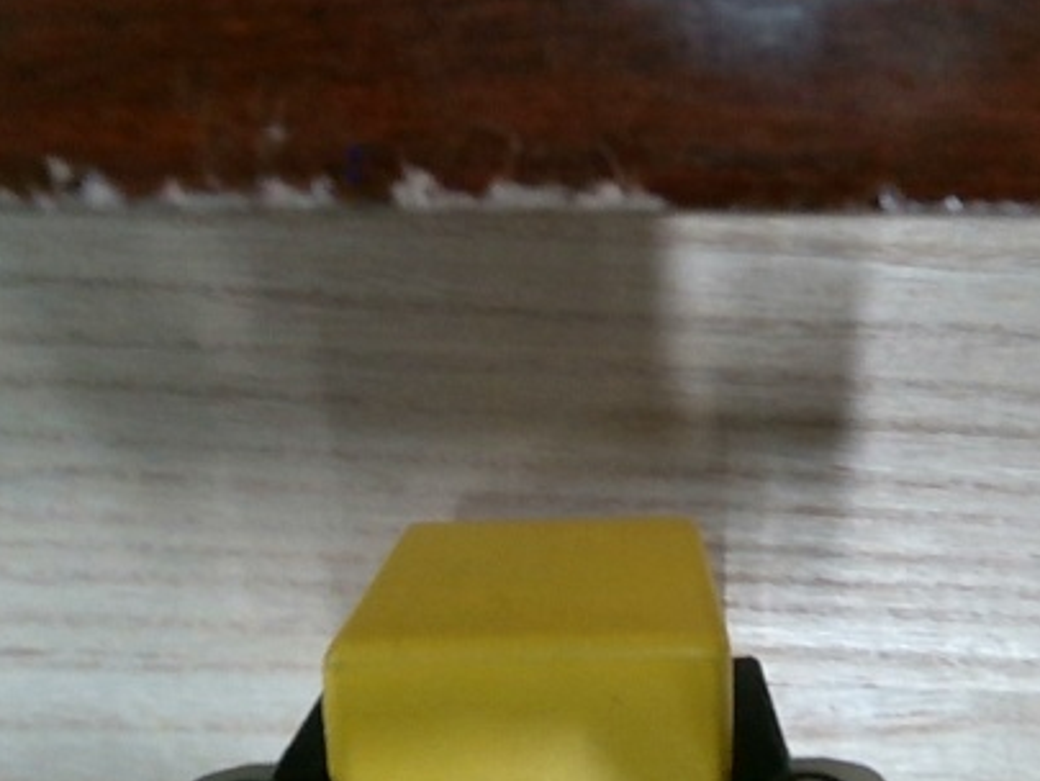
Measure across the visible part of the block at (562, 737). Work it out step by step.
Physical size ≈ 4.6 cm
Edges: (329, 737), (730, 737)
Size in the image = 730 - 329 = 401 px
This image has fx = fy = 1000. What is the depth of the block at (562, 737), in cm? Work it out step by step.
Distance from the camera = focal length · physical size / size in the image = 1000 · 4.6 / 401 = 11.5 cm
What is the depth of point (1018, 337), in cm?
16.9
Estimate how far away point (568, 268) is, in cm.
16.7
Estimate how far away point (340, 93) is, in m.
0.079
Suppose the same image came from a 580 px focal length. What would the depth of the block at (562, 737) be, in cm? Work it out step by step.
Distance from the camera = focal length · physical size / size in the image = 580 · 4.6 / 401 = 6.7 cm
